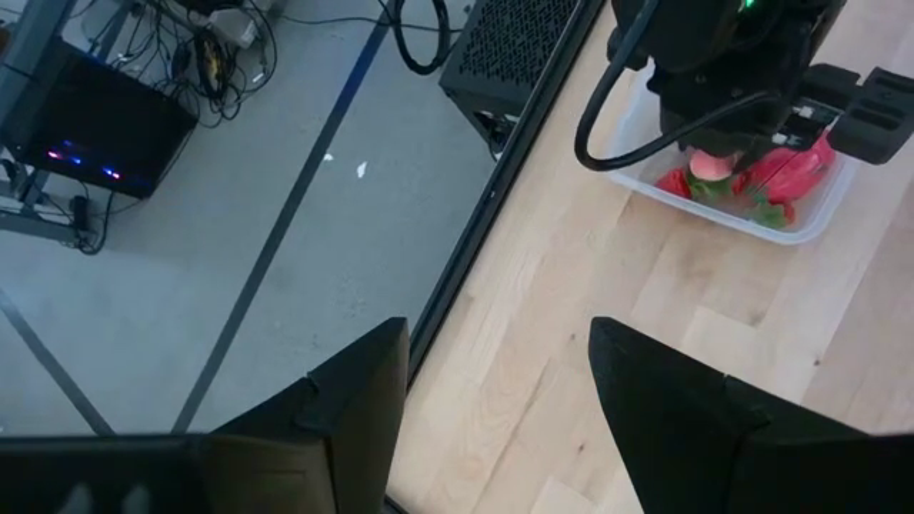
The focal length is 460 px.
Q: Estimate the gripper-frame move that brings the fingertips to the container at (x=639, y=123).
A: 148 mm to the right; 31 mm up; 334 mm forward.
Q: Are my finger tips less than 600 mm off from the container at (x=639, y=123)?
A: Yes.
